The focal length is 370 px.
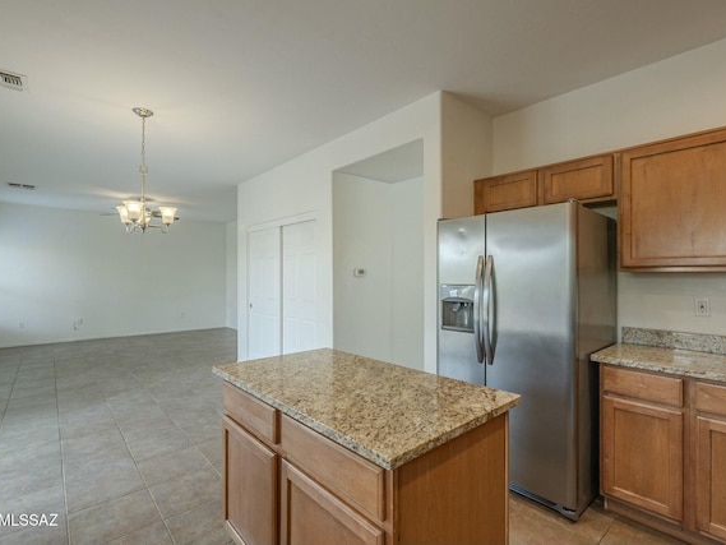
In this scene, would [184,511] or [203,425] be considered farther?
[203,425]

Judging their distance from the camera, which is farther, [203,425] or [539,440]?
[203,425]

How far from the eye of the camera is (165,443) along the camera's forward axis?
302 cm

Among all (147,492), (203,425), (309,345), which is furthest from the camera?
(309,345)

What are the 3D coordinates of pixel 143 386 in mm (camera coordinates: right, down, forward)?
(-2742, 1417, 4563)

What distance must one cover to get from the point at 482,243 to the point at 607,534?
1706mm

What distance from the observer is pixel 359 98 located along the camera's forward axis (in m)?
2.85

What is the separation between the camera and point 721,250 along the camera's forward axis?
6.47 feet

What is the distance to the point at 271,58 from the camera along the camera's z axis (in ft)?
7.51

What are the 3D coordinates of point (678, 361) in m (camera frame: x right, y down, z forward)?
(1.66, 0.47, 2.00)

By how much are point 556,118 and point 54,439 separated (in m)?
4.83

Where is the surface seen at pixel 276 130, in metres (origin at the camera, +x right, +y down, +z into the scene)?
(-0.82, -1.33, 3.47)

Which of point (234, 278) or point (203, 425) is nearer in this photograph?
point (203, 425)

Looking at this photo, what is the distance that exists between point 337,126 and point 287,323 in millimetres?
2394

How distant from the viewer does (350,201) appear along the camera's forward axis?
3.89 meters

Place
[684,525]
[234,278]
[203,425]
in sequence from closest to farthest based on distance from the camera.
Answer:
1. [684,525]
2. [203,425]
3. [234,278]

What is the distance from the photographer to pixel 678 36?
84.2 inches

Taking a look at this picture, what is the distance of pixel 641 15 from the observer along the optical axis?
1.96 meters

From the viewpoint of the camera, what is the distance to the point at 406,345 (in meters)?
4.13

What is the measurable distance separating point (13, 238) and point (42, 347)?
2.15 meters

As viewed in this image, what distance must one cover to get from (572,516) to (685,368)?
100cm

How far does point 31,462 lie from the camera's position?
268 centimetres

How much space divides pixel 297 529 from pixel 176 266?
8.63 meters
